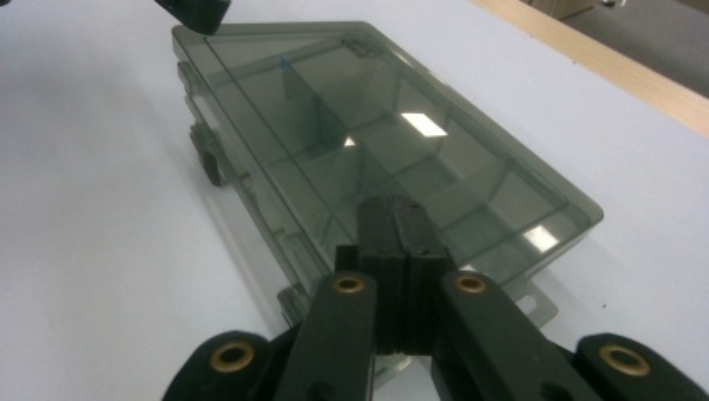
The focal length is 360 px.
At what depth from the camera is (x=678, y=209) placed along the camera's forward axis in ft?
0.75

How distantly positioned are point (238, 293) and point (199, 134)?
0.293 ft

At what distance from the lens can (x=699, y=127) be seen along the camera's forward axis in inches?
12.19

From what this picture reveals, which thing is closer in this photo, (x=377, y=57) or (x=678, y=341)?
(x=678, y=341)

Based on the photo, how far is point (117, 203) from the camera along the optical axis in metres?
0.21

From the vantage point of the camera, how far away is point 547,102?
0.942ft

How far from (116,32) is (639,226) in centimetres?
43.0

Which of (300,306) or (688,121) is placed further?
(688,121)

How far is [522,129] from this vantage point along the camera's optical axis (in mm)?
266

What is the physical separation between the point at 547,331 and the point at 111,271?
223 mm

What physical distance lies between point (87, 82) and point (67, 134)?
5.8cm

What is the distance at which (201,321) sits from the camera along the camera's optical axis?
6.83 inches

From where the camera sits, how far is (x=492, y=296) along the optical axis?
0.07 m

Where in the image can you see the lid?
(377,132)

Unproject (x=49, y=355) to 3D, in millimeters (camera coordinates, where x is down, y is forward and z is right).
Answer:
(69, 162, -136)

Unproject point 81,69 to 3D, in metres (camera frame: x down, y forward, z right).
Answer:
(-0.105, 0.287, -0.217)

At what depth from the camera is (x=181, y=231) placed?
0.20m

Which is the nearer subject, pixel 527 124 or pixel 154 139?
pixel 154 139
